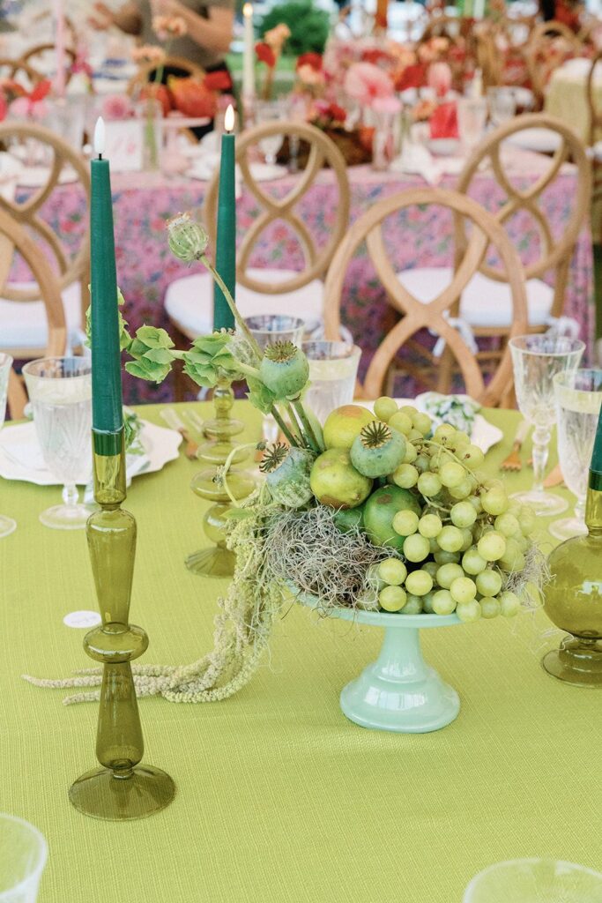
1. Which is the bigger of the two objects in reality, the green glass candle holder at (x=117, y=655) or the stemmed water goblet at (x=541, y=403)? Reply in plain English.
In actual size, the bigger of the stemmed water goblet at (x=541, y=403) and the green glass candle holder at (x=117, y=655) is the green glass candle holder.
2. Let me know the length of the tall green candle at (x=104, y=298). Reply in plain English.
The overall length of the tall green candle at (x=104, y=298) works out to 0.22 m.
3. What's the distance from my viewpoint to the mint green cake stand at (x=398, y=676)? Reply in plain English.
The mint green cake stand at (x=398, y=676) has a depth from the camera of 1.41 m.
